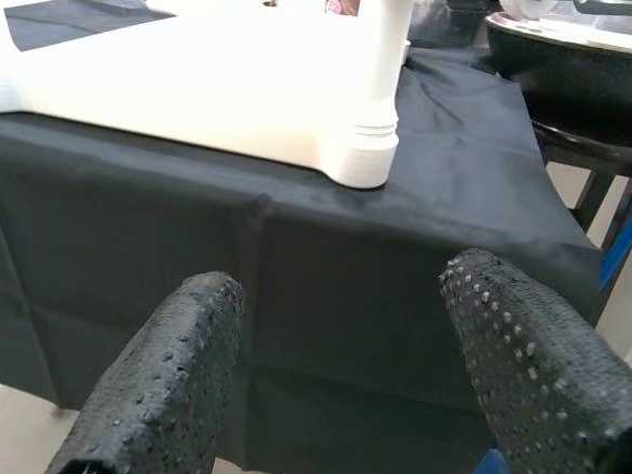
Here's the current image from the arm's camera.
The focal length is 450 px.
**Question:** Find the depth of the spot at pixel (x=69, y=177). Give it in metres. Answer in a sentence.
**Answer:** The spot at pixel (x=69, y=177) sits about 0.360 m away.

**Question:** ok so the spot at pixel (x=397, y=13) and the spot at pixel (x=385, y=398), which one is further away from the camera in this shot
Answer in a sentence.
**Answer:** The spot at pixel (x=385, y=398) is the more distant one.

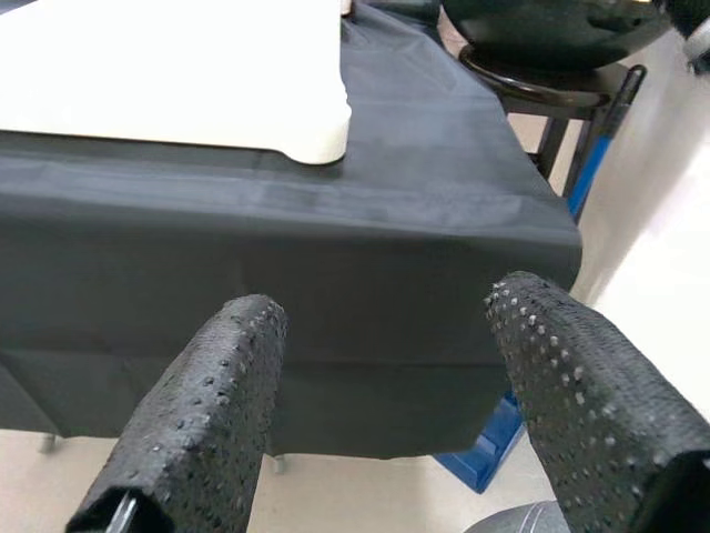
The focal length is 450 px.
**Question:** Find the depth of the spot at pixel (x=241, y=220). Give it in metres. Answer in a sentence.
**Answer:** The spot at pixel (x=241, y=220) sits about 0.340 m away.

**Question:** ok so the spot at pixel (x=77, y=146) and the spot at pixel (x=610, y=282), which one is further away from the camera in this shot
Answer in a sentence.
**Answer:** The spot at pixel (x=610, y=282) is the more distant one.

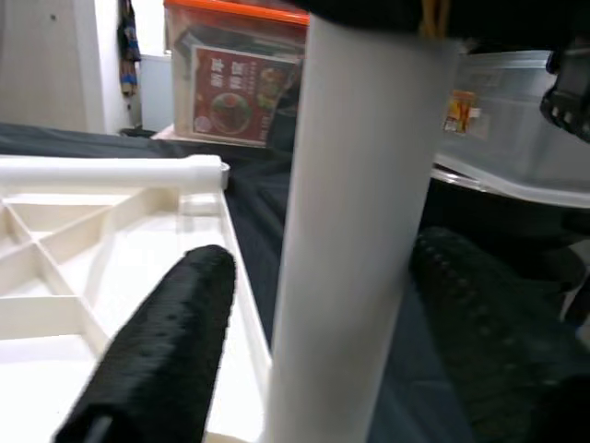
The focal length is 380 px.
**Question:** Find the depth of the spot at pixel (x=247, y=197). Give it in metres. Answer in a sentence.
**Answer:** The spot at pixel (x=247, y=197) sits about 0.496 m away.

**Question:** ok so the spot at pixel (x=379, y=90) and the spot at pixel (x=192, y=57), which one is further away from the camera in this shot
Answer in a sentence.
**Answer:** The spot at pixel (x=192, y=57) is the more distant one.

